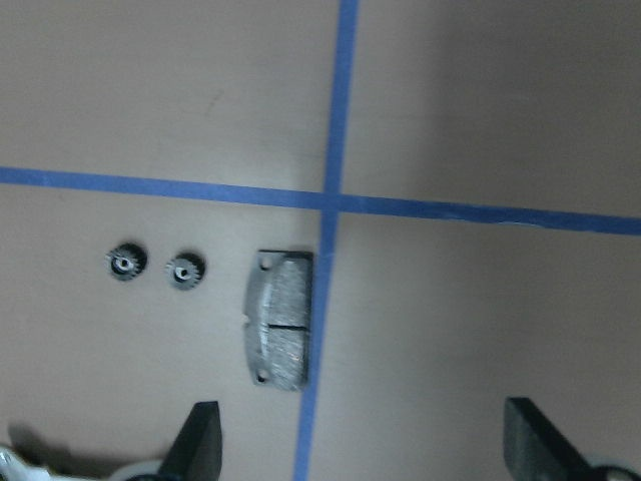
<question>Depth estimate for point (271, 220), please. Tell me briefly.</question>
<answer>Depth: 27.0 cm.</answer>
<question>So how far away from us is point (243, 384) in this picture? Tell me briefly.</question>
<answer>About 29.8 cm from the camera.</answer>
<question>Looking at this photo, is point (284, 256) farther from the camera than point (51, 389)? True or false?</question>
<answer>False.</answer>
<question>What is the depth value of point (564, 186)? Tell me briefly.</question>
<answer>Depth: 25.3 cm.</answer>
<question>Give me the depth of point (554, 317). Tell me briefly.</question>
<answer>Roughly 27.2 cm.</answer>
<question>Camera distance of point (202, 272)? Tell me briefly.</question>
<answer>About 28.1 cm from the camera.</answer>
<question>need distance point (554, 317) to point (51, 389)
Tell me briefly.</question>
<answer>~32.4 cm</answer>
